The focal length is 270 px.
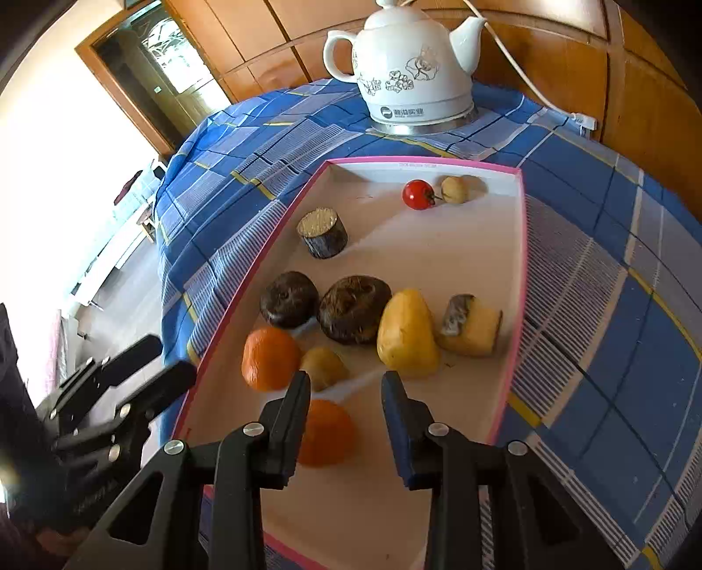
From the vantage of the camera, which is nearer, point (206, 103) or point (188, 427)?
point (188, 427)

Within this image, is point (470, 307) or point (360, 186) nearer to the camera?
point (470, 307)

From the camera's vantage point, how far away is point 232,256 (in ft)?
0.766

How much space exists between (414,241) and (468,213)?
0.052 m

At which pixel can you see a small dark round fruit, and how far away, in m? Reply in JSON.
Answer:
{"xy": [289, 304], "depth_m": 0.175}

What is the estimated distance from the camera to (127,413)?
89 mm

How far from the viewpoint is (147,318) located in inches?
49.85

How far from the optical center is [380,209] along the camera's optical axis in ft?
0.732

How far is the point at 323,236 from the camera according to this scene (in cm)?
19.6

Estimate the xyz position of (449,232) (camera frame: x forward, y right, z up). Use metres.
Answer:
(0.189, 0.079, 0.057)

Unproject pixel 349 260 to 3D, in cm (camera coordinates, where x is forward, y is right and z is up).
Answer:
(20.8, 0.3, 3.6)

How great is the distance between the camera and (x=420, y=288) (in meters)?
0.176

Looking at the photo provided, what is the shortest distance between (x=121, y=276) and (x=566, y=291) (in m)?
2.616

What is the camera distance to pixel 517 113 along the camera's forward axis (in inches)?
9.69

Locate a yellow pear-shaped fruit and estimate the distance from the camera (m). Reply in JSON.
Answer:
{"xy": [406, 333], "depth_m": 0.131}

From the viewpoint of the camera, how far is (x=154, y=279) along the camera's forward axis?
1.435 metres

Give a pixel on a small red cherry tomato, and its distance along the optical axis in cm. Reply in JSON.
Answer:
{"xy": [418, 194], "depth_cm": 19.2}

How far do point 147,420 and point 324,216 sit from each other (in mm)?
184

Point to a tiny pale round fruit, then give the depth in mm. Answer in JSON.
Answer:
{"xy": [454, 189], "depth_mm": 185}

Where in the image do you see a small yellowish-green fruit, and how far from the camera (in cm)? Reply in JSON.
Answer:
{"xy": [322, 366], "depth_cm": 15.0}

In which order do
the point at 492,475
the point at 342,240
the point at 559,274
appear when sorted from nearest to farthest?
the point at 492,475 < the point at 559,274 < the point at 342,240

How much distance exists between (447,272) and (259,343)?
0.131 meters
